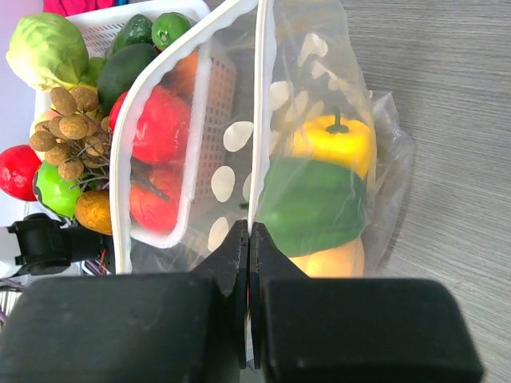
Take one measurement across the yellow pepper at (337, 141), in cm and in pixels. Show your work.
True size ≈ 6.6 cm
Edge pixels: (298, 129), (372, 153)
Size in pixels = √((372 - 298)² + (153 - 129)²) = 78 px
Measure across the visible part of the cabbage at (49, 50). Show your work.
True size ≈ 9.7 cm
Edge pixels: (32, 86), (66, 18)
Size in pixels = √((66 - 32)² + (86 - 18)²) = 76 px
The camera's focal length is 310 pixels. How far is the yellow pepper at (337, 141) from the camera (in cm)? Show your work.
Depth = focal length × true size / size in pixels = 310 × 6.6 / 78 = 26.2 cm
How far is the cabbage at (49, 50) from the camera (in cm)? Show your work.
Depth = focal length × true size / size in pixels = 310 × 9.7 / 76 = 39.6 cm
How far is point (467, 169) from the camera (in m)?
0.278
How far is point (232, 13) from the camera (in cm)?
14.6
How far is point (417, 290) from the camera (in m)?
0.034
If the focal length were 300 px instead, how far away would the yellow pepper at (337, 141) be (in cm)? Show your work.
Depth = focal length × true size / size in pixels = 300 × 6.6 / 78 = 25.4 cm
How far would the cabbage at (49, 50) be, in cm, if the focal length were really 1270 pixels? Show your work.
Depth = focal length × true size / size in pixels = 1270 × 9.7 / 76 = 162.1 cm
